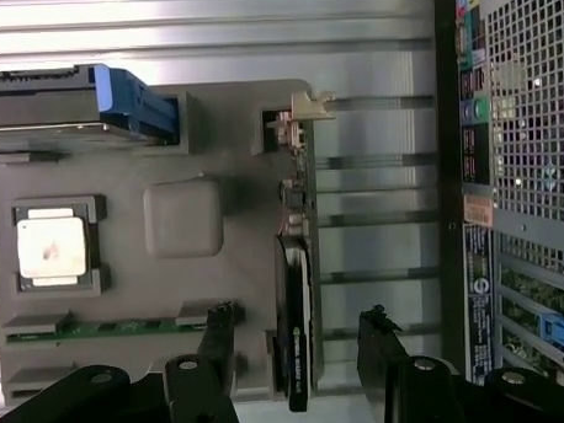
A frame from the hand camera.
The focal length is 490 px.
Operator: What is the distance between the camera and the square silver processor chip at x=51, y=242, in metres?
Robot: 0.305 metres
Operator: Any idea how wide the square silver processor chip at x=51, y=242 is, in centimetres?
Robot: 4.4 centimetres
